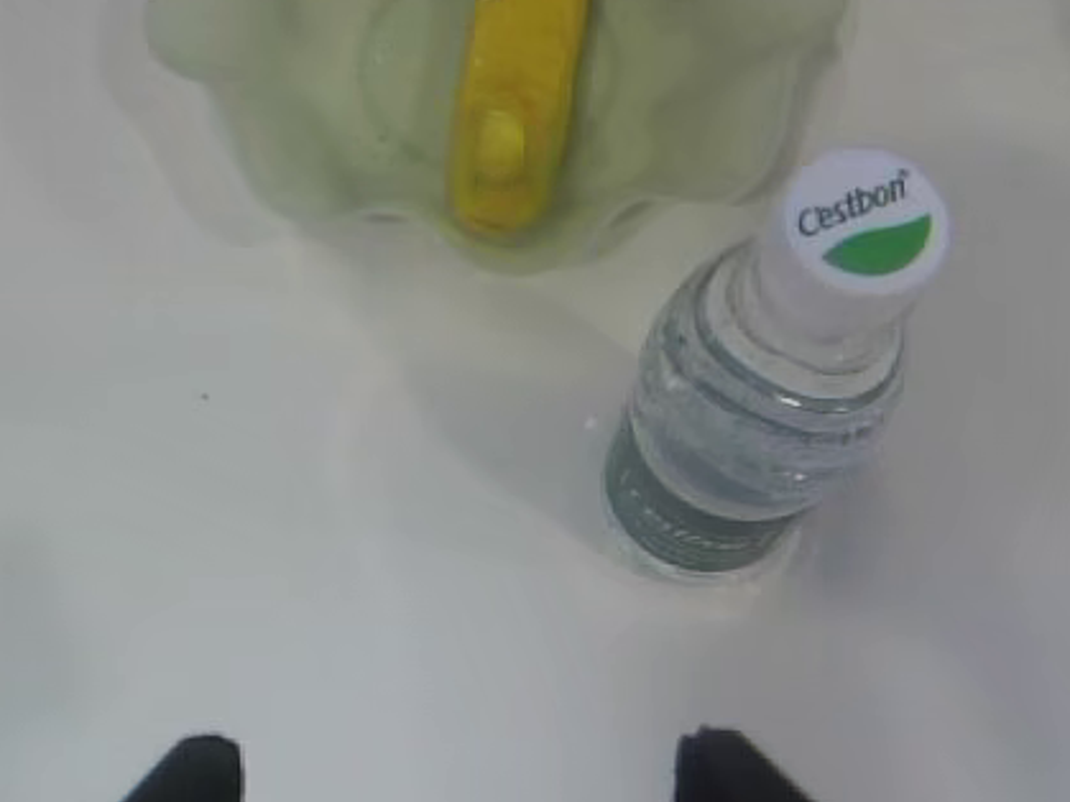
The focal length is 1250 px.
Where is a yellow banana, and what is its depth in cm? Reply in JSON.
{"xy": [527, 88], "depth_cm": 39.9}
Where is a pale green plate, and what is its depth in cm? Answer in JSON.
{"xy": [323, 29], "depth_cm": 44.8}
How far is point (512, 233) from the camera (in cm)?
38.2
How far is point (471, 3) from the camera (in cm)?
45.4
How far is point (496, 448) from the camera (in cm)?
40.3
